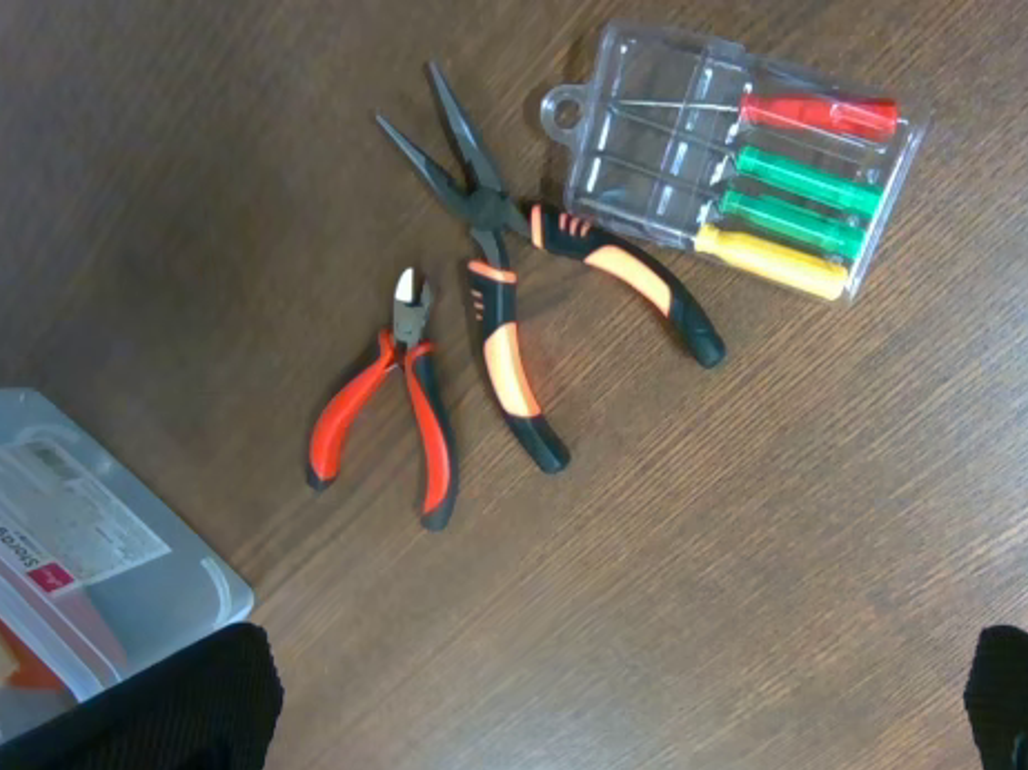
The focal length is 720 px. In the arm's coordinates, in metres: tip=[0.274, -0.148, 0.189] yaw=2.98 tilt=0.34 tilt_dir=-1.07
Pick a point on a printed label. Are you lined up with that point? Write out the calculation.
Printed label: at (25, 497)
Where the gripper would land: (729, 405)
Error right in the picture ≈ -0.291 m
Error up in the picture ≈ -0.042 m
Picture right, in the arm's axes = (cos(yaw), sin(yaw)) = (cos(2.98), sin(2.98)) = (-0.987, 0.161)
Picture up, in the arm's axes = (-sin(yaw), cos(yaw)) = (-0.161, -0.987)
Move = error right × picture right + error up × picture up = -0.291 × (-0.987, 0.161) + (-0.042) × (-0.161, -0.987) = (0.294, -0.005) m
Target = tip + move = (0.274, -0.148) + (0.294, -0.005) = (0.568, -0.153) m
Length of the move = √(0.294² + (-0.005)²) = 0.294 m
Lined up (within 0.02 m)? 0.294 ≥ 0.02, so no
